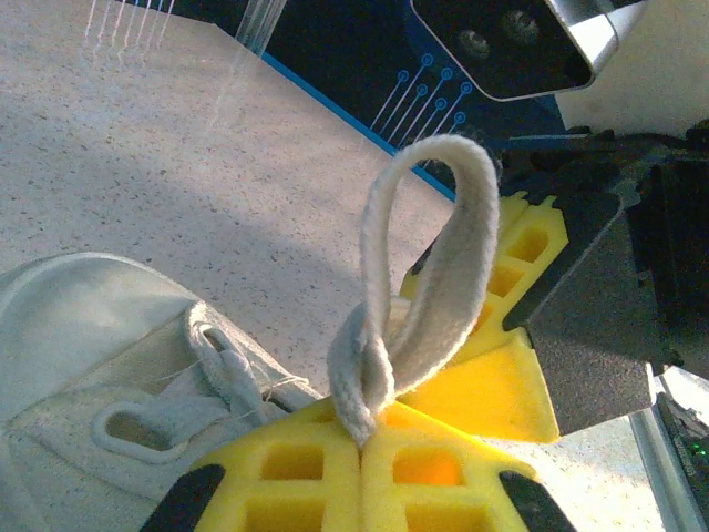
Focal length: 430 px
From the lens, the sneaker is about 11.8 cm away.
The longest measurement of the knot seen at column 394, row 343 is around 4.6 cm.
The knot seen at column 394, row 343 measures 2.2 cm across.
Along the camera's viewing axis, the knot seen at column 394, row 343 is 7.8 cm out.
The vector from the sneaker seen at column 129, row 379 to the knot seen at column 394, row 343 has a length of 8.1 cm.
